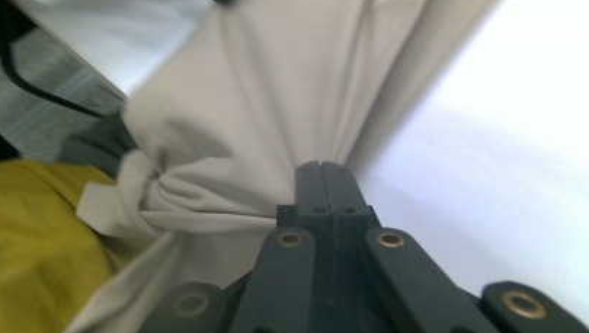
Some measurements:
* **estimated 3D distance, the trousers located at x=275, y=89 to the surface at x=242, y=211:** 6 centimetres
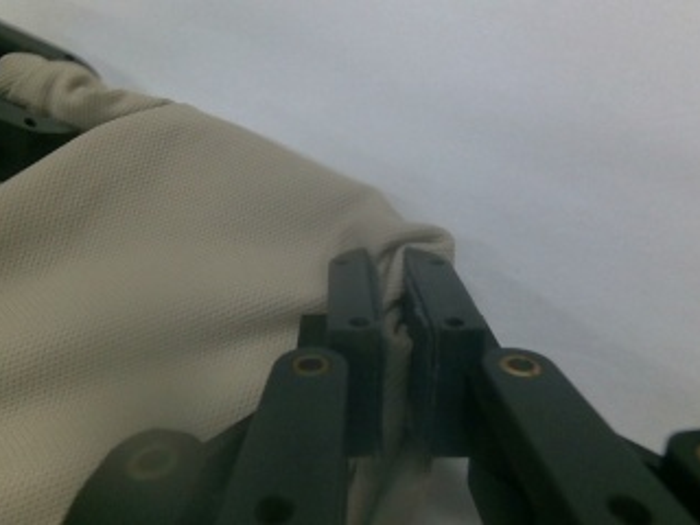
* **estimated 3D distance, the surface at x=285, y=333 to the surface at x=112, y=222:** 5 centimetres
